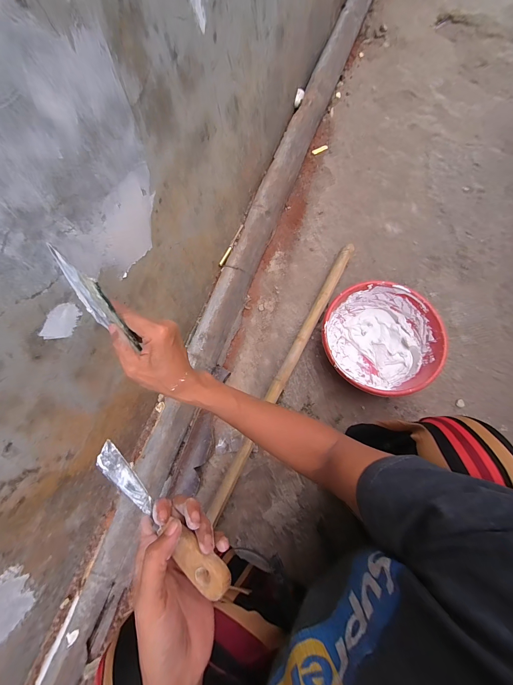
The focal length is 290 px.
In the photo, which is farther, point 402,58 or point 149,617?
point 402,58

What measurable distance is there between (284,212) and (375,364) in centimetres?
49.3

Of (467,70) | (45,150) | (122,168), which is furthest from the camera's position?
(467,70)

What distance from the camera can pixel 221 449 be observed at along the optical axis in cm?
65.8

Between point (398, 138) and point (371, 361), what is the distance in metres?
0.731

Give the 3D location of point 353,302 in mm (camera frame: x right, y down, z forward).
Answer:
(237, -97, 711)

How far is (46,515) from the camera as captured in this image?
424 millimetres

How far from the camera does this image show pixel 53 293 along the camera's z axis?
0.312 m

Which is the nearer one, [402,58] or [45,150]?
[45,150]

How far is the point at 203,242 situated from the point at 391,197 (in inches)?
24.05

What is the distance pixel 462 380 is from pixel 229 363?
1.838 ft

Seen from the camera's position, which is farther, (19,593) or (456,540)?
(19,593)

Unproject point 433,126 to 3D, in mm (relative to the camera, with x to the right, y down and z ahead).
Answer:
(569, -694, 936)

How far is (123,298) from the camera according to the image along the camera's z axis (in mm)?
424

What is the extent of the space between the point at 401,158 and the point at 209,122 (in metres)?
0.681

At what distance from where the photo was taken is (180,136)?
16.93 inches

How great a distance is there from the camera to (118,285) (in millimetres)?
405

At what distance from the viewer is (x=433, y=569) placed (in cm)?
20.3

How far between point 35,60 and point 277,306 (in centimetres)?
59.2

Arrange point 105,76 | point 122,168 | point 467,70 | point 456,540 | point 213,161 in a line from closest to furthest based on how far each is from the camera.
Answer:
point 456,540, point 105,76, point 122,168, point 213,161, point 467,70

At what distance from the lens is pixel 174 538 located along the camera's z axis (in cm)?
23.3

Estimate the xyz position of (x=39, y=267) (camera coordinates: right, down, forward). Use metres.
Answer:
(-0.216, -0.074, 0.289)

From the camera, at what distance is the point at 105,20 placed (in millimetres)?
272
